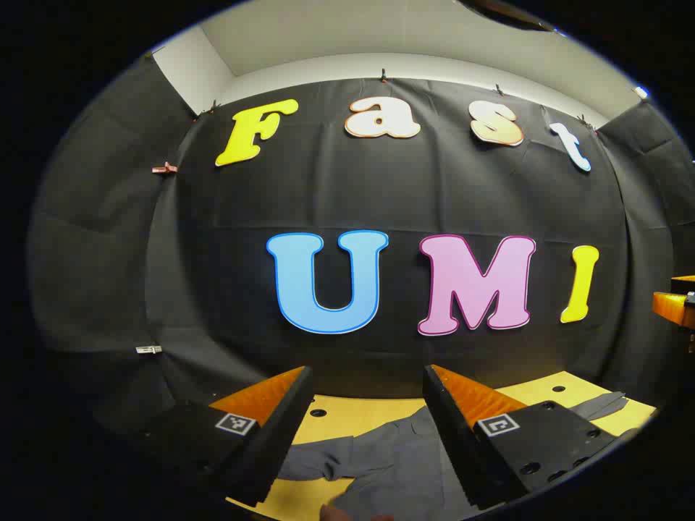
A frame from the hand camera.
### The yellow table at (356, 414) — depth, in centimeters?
Looking through the camera, the yellow table at (356, 414) is about 57.2 cm away.

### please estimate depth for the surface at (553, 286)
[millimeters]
The surface at (553, 286) is at a depth of 475 mm.

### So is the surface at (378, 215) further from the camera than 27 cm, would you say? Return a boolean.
True

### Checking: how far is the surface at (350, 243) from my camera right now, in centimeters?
From the lens, the surface at (350, 243) is about 58.3 cm away.

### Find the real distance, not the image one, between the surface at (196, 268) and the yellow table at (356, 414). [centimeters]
Going straight from the surface at (196, 268) to the yellow table at (356, 414) covers 71.9 cm.

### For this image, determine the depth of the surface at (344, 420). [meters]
Measured from the camera, the surface at (344, 420) is 0.542 m away.

